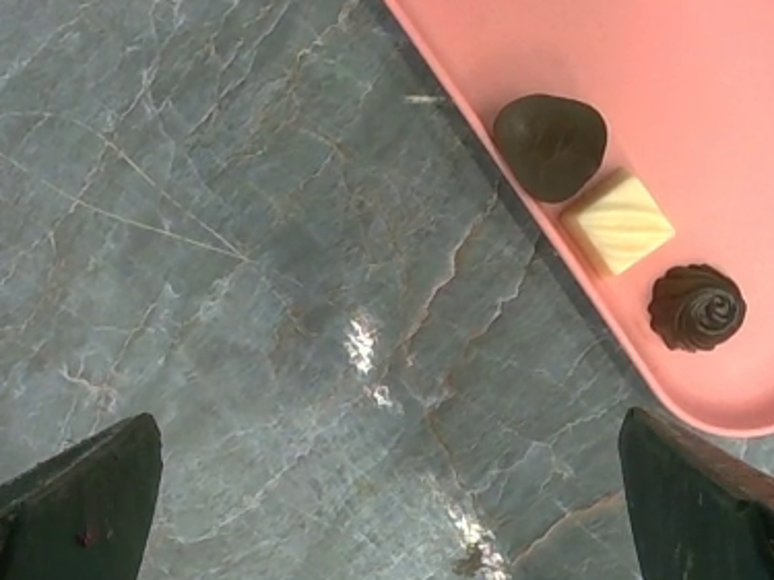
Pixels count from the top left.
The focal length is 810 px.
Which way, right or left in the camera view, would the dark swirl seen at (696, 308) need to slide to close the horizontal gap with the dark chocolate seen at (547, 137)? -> left
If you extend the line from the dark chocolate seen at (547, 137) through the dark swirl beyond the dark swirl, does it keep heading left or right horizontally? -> right
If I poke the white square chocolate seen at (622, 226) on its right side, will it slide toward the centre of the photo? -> yes
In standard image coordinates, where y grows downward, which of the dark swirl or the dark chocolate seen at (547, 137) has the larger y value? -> the dark swirl
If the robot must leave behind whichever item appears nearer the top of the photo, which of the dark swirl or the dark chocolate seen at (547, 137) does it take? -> the dark swirl
